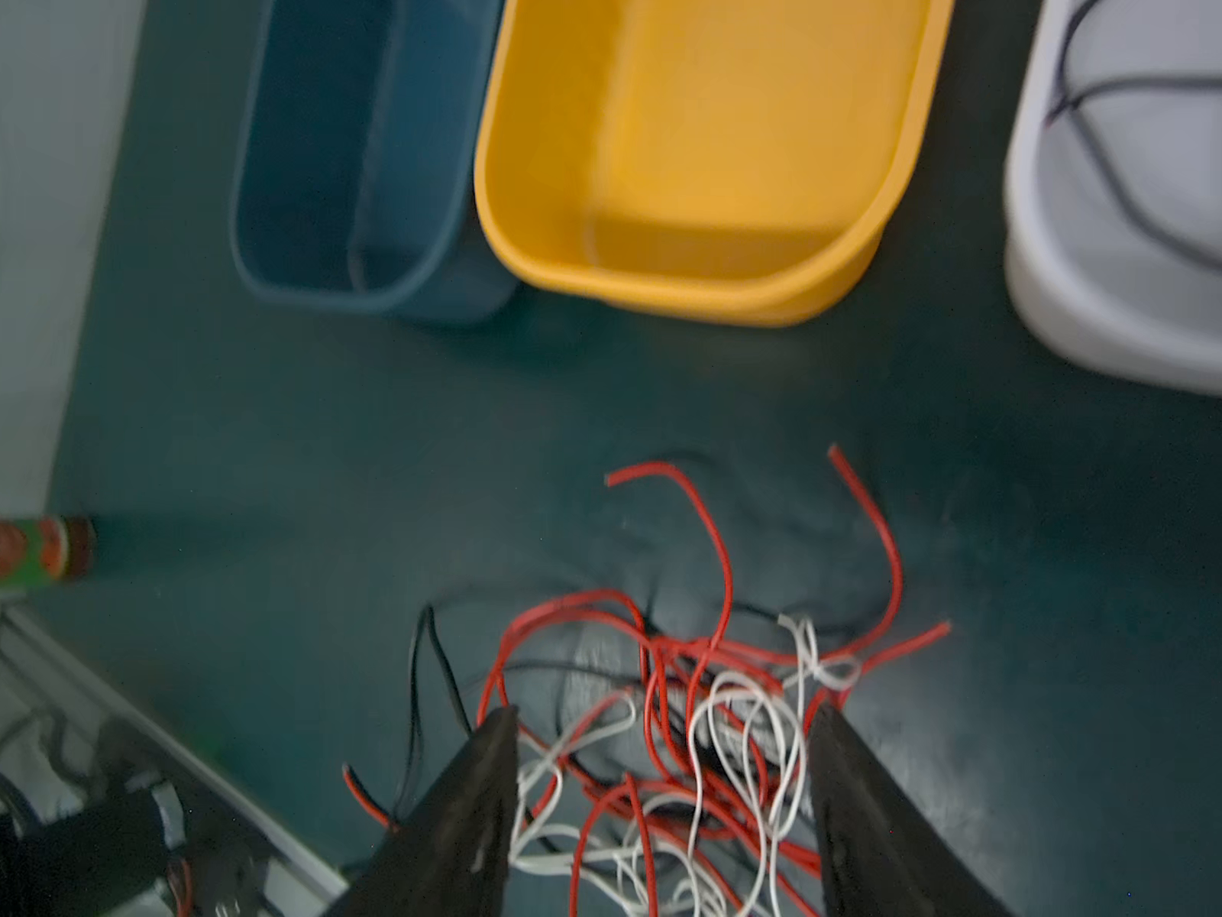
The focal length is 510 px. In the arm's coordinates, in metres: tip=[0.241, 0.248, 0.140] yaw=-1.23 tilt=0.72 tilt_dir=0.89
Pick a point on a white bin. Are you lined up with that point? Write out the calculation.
White bin: at (1220, 192)
Going straight down, the gripper lands at: (785, 612)
Gap right in the picture ~ 0.146 m
Gap up in the picture ~ 0.135 m
Picture right, in the arm's axes = (cos(yaw), sin(yaw)) = (cos(-1.23), sin(-1.23)) = (0.334, -0.942)
Picture up, in the arm's axes = (-sin(yaw), cos(yaw)) = (0.942, 0.334)
Move = gap right * picture right + gap up * picture up = 0.146 * (0.334, -0.942) + 0.135 * (0.942, 0.334) = (0.176, -0.092) m
Goal = tip + move = (0.241, 0.248) + (0.176, -0.092) = (0.417, 0.156) m
Length of the move = sqrt(0.176**2 + (-0.092)**2) = 0.199 m
Lined up (within 0.02 m)? 0.199 >= 0.02, so no
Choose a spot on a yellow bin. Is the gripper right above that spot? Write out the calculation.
Yellow bin: at (700, 138)
Going straight down, the gripper lands at: (785, 612)
Gap right in the picture ~ -0.031 m
Gap up in the picture ~ 0.201 m
Picture right, in the arm's axes = (cos(yaw), sin(yaw)) = (cos(-1.23), sin(-1.23)) = (0.334, -0.942)
Picture up, in the arm's axes = (-sin(yaw), cos(yaw)) = (0.942, 0.334)
Move = gap right * picture right + gap up * picture up = -0.031 * (0.334, -0.942) + 0.201 * (0.942, 0.334) = (0.179, 0.096) m
Goal = tip + move = (0.241, 0.248) + (0.179, 0.096) = (0.420, 0.344) m
Length of the move = sqrt(0.179**2 + 0.096**2) = 0.203 m
Lined up (within 0.02 m)? 0.203 >= 0.02, so no
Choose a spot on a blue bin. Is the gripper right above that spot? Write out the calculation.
Blue bin: at (354, 221)
Going straight down, the gripper lands at: (785, 612)
Gap right in the picture ~ -0.258 m
Gap up in the picture ~ 0.210 m
Picture right, in the arm's axes = (cos(yaw), sin(yaw)) = (cos(-1.23), sin(-1.23)) = (0.334, -0.942)
Picture up, in the arm's axes = (-sin(yaw), cos(yaw)) = (0.942, 0.334)
Move = gap right * picture right + gap up * picture up = -0.258 * (0.334, -0.942) + 0.210 * (0.942, 0.334) = (0.112, 0.313) m
Goal = tip + move = (0.241, 0.248) + (0.112, 0.313) = (0.353, 0.561) m
Length of the move = sqrt(0.112**2 + 0.313**2) = 0.332 m
Lined up (within 0.02 m)? 0.332 >= 0.02, so no
